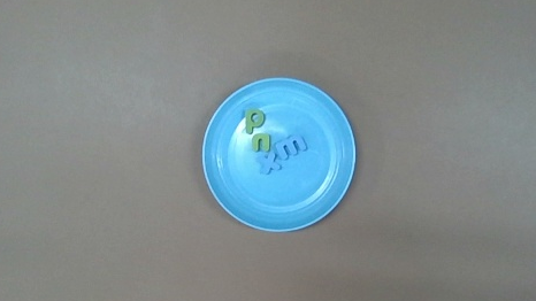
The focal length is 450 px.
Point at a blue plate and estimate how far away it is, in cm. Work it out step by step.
Position in the image: (278, 140)
Opposite edges: (278, 78), (278, 231)
Size in the image = 231 − 78 = 153 px
Actual size ≈ 19.9 cm
Distance = focal length × actual size / size in the image = 450 × 19.9 / 153 = 58.5 cm
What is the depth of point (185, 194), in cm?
61.7
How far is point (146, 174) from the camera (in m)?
0.615
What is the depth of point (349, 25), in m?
0.582
